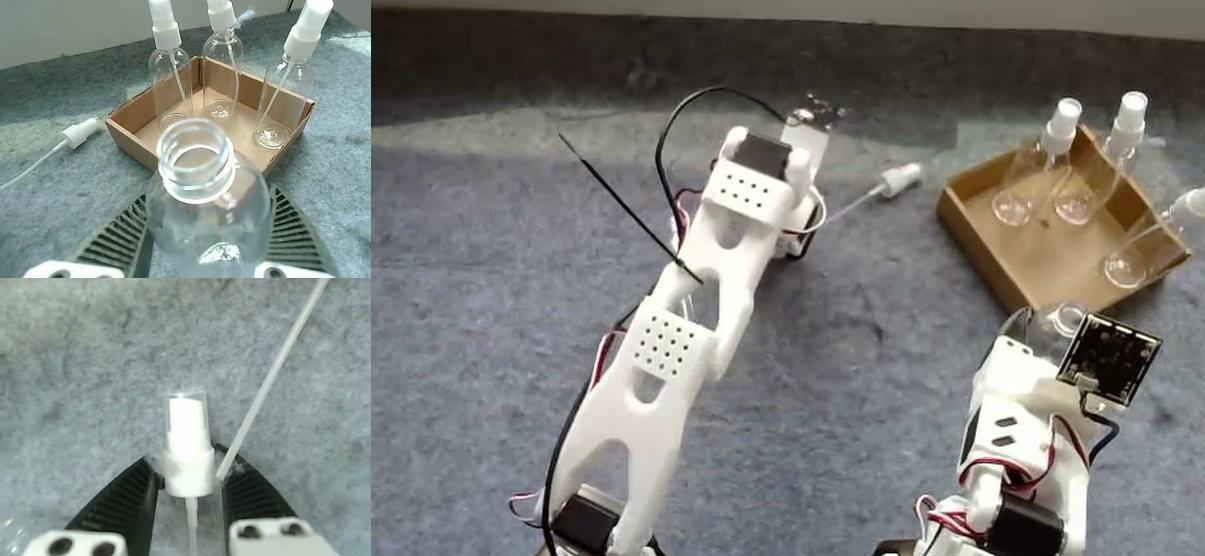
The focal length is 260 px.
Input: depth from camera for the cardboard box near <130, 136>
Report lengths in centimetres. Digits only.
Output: 24.7
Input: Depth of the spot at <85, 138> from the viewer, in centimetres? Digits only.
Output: 29.5
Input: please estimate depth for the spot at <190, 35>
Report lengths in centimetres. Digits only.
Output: 46.4
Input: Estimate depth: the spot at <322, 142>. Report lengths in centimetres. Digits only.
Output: 28.9
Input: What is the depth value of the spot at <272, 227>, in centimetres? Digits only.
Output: 9.6
